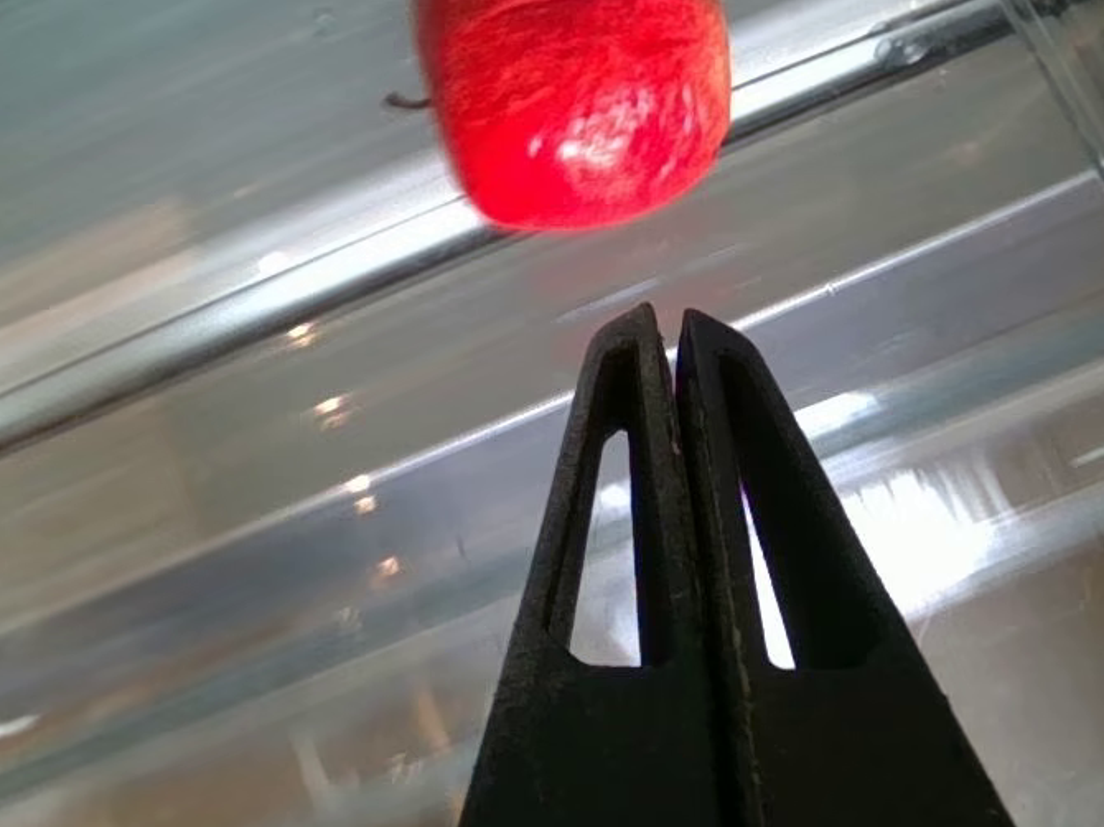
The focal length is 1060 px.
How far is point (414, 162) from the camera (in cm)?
30.1
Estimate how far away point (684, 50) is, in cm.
24.0
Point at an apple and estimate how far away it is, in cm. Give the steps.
Location: (577, 63)
Edge pixels: (419, 64), (730, 64)
Apparent span = 730 - 419 = 311 px
Physical span ≈ 7.4 cm
Distance from the camera = focal length * physical span / apparent span = 1060 * 7.4 / 311 = 25.2 cm
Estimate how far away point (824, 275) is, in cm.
34.1
